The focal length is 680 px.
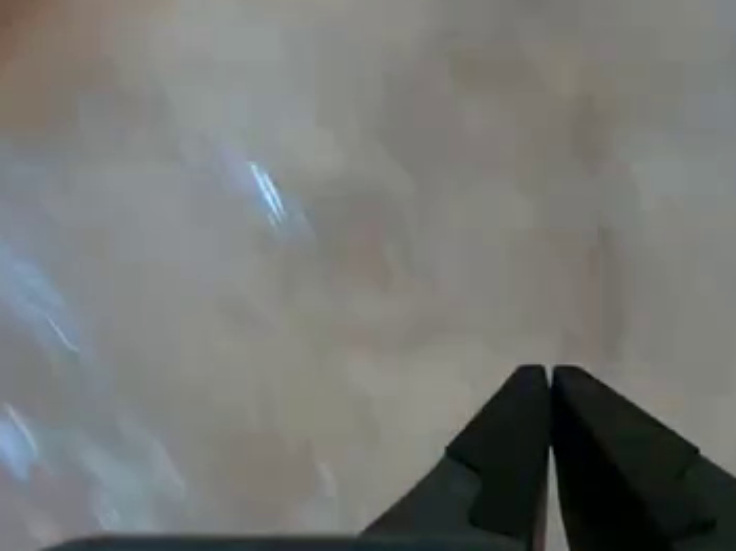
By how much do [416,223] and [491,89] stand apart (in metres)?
0.057

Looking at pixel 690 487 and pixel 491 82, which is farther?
pixel 491 82

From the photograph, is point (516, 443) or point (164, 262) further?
point (164, 262)

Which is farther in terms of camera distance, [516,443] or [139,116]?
[139,116]

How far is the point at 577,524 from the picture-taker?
3.32 inches

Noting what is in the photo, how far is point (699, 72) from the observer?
24.0 centimetres

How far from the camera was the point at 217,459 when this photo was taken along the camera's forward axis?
173mm

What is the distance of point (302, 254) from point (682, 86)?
0.507 ft

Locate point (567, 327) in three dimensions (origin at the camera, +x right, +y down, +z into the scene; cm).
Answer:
(6.0, 1.6, 19.9)

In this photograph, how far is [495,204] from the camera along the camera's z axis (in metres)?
0.208

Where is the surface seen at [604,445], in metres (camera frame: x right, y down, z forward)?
(0.027, 0.019, 0.073)

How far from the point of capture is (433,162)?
0.209 m

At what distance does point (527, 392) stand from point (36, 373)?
129 mm

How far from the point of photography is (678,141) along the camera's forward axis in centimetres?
22.8

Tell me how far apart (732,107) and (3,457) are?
252 millimetres

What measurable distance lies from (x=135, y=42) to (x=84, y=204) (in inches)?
2.00

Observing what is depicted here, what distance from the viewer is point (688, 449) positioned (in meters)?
0.071

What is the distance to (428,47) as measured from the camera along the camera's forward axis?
22.2cm

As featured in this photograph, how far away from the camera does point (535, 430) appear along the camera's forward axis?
0.079m

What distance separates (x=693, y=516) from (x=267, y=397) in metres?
0.135

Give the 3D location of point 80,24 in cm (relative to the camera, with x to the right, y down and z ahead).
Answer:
(-7.8, -7.0, 20.4)
